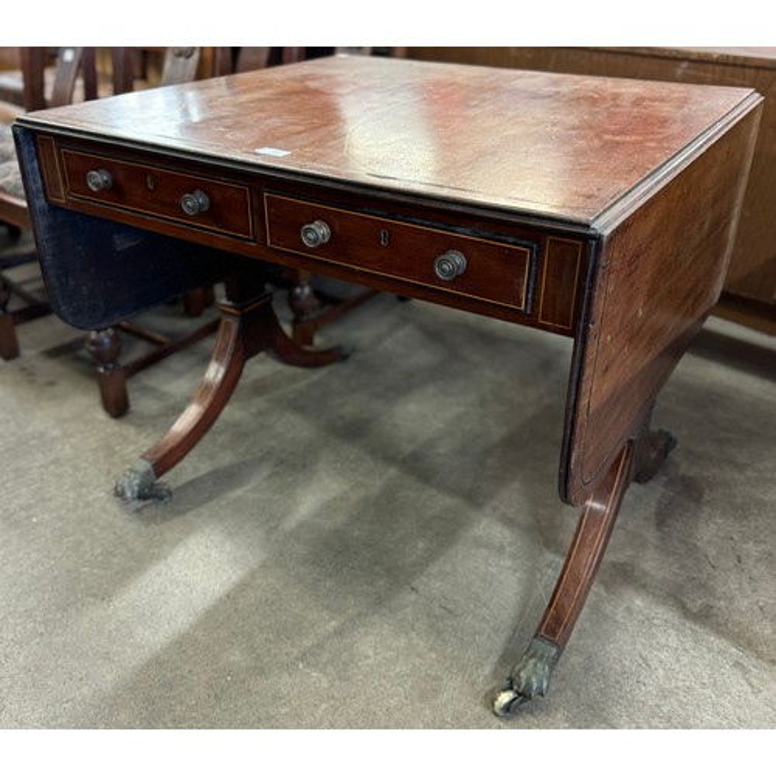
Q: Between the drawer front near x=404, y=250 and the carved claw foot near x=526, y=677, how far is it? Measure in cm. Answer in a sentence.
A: The vector from the carved claw foot near x=526, y=677 to the drawer front near x=404, y=250 has a length of 59 cm.
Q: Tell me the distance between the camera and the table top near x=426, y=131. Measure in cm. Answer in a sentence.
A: The distance between the camera and the table top near x=426, y=131 comes out to 172 cm.
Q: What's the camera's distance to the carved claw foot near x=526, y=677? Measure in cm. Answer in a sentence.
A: The distance from the camera to the carved claw foot near x=526, y=677 is 169 cm.
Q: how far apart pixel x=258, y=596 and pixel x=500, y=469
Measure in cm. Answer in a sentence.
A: The actual distance between pixel x=258, y=596 and pixel x=500, y=469 is close to 51 cm.
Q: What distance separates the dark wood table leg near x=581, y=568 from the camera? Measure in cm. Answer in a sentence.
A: By my estimate, the dark wood table leg near x=581, y=568 is 178 cm from the camera.
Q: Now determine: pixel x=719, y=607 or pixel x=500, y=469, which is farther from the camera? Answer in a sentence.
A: Of pixel x=719, y=607 and pixel x=500, y=469, the one with the larger depth is pixel x=500, y=469.
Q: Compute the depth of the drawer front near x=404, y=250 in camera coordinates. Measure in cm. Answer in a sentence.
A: The camera sees the drawer front near x=404, y=250 at a depth of 156 cm.
